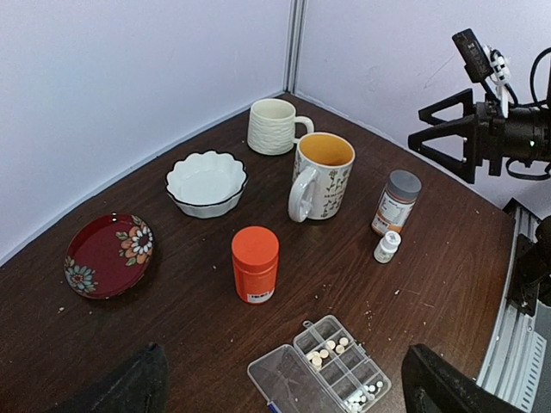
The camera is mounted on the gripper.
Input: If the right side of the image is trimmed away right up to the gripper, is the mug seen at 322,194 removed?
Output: yes
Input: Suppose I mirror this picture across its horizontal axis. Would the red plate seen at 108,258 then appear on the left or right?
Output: left
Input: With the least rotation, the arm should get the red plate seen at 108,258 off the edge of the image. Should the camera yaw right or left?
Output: right
